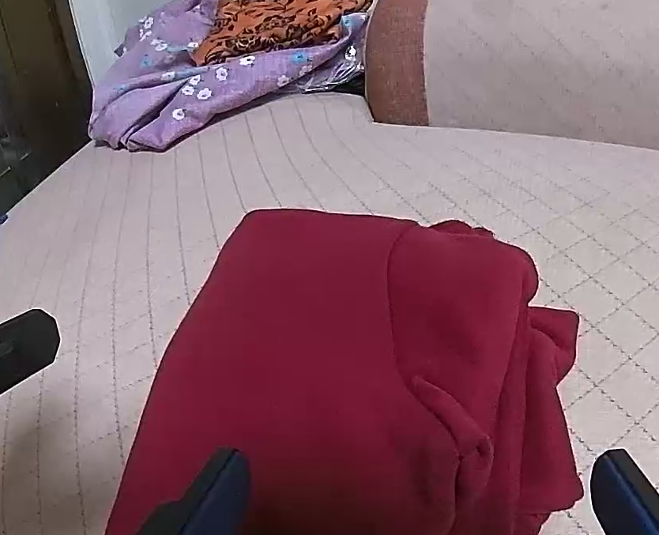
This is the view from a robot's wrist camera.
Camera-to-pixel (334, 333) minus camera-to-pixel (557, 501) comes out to 2.6 inches.
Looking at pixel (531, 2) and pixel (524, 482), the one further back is pixel (531, 2).
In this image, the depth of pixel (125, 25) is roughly 41.7 inches.
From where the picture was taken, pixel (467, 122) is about 23.0 inches away.
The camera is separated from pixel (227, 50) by 27.6 inches.
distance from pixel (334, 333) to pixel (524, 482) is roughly 4.4 inches
